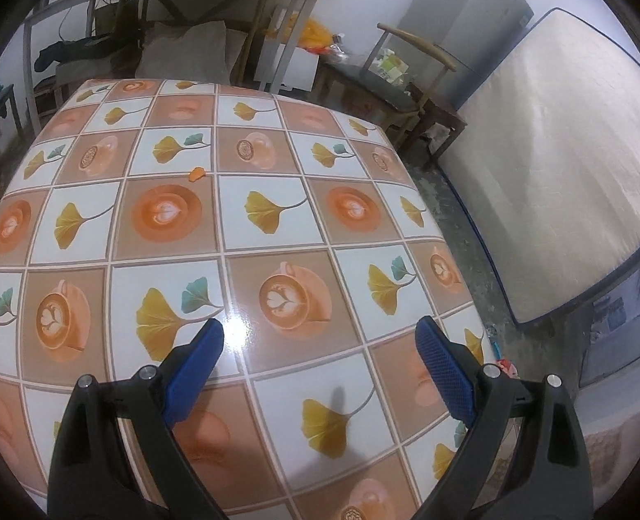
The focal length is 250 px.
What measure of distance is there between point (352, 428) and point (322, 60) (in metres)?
1.752

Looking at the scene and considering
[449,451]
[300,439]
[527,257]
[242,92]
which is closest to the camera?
[300,439]

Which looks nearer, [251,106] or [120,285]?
[120,285]

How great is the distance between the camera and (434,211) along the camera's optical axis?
124.6cm

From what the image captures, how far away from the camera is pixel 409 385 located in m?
0.193

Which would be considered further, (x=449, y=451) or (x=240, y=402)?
(x=449, y=451)

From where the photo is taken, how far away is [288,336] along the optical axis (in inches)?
7.10

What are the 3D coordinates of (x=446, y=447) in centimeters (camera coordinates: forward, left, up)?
(16.8, -12.0, -18.0)

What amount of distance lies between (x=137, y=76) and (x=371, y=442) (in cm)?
131.8

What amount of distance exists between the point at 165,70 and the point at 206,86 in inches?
32.75

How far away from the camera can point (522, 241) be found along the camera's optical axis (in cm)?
104.6

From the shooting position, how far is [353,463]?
0.142 m

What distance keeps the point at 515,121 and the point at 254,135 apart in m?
1.586

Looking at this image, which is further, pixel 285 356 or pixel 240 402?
pixel 285 356

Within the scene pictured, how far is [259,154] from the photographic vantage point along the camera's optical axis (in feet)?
0.881

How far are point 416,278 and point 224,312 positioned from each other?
0.196m

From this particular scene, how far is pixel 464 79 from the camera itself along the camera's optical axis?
1238mm

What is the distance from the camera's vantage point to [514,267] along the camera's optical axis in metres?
1.097

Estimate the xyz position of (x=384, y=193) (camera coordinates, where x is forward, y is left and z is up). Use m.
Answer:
(0.314, -0.084, 0.086)

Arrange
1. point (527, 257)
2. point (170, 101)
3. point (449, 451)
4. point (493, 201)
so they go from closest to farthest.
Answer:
point (449, 451)
point (170, 101)
point (527, 257)
point (493, 201)

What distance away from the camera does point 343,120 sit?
391 millimetres

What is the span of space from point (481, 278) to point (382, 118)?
1036 mm

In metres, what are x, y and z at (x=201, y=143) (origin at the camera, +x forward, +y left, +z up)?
(0.245, 0.136, 0.132)
